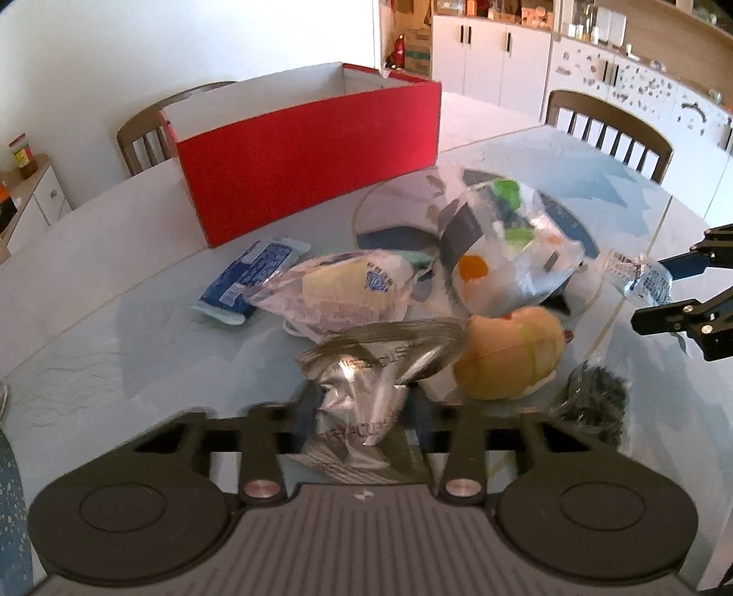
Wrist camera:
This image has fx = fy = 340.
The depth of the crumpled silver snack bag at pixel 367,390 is 13.8 cm.
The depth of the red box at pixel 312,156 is 29.1 cm.
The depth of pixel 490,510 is 5.3 cm.
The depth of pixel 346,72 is 42.9 cm.
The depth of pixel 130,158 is 76.3 cm.
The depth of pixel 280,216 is 31.7 cm.
